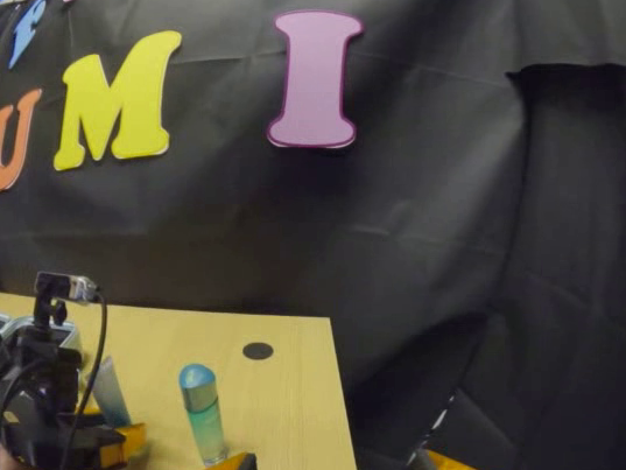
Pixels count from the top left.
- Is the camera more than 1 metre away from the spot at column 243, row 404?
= No.
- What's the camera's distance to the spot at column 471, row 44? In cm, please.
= 69.6
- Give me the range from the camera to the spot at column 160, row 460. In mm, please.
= 389
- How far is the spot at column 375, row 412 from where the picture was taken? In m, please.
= 0.881
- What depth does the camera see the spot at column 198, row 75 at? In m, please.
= 0.705
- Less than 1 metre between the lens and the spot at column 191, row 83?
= Yes.
